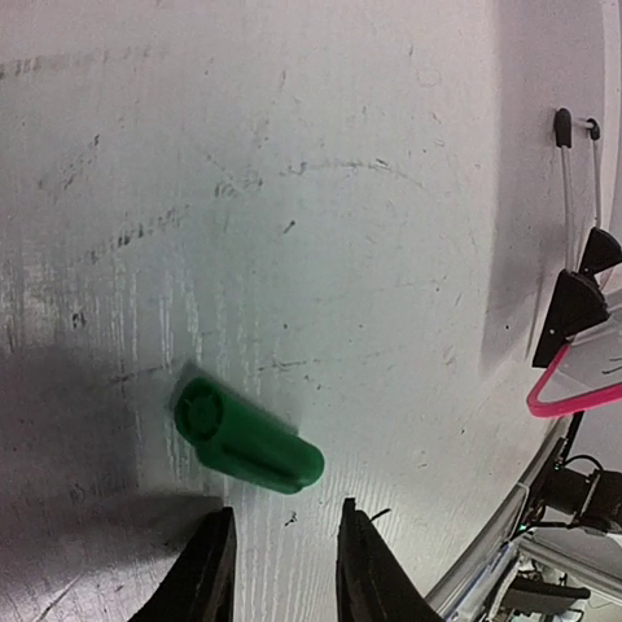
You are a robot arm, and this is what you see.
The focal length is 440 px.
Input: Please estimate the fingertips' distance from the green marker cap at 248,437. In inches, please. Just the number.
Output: 1.1
